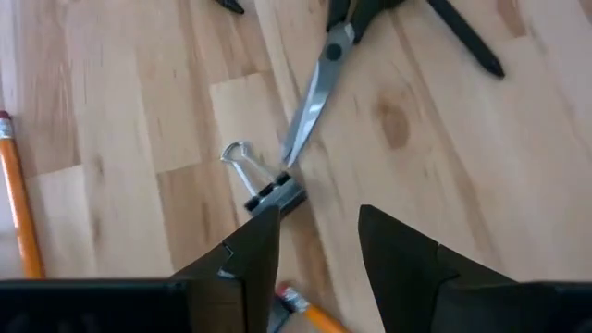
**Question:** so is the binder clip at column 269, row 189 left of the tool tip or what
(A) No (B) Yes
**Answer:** (B)

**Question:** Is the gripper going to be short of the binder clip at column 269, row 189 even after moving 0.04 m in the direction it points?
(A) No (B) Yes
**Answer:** (B)

